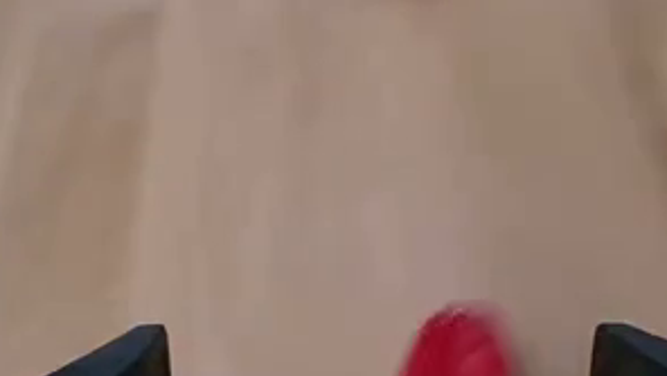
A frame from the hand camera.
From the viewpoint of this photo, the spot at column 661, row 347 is 4 inches away.
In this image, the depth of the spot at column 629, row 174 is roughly 7 inches.
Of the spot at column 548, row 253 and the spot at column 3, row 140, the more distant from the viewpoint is the spot at column 3, row 140.
